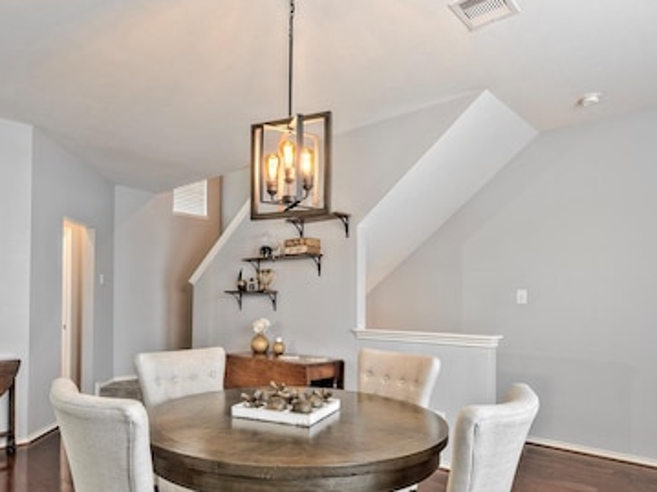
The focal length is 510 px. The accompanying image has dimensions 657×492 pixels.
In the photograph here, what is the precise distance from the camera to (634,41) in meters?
2.92

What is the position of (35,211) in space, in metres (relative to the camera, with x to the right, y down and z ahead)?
(-2.33, -0.27, 3.91)

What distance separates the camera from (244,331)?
484 centimetres

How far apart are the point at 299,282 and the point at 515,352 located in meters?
1.90

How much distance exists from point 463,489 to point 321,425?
0.65 meters

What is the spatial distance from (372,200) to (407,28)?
150 centimetres

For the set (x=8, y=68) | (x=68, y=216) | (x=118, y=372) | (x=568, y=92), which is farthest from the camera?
(x=118, y=372)

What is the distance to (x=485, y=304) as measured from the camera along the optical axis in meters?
4.44

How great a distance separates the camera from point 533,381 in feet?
13.7

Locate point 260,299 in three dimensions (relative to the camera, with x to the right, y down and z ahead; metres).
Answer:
(-0.66, 0.52, 4.74)

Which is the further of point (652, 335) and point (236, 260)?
point (236, 260)

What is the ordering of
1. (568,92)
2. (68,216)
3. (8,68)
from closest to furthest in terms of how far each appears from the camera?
(8,68) < (568,92) < (68,216)

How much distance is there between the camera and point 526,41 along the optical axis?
9.49 ft

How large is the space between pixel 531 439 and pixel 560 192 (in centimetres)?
198

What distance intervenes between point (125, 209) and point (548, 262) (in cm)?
470

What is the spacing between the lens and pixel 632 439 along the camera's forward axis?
369cm

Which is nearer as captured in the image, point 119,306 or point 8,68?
point 8,68

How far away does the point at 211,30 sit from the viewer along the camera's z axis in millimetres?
2669

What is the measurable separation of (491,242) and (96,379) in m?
4.47

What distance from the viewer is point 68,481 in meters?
2.92

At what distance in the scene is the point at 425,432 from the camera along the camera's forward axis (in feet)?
5.55

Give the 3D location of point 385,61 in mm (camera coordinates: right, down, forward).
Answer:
(310, -1042, 3073)

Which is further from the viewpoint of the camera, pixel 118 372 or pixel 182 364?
pixel 118 372
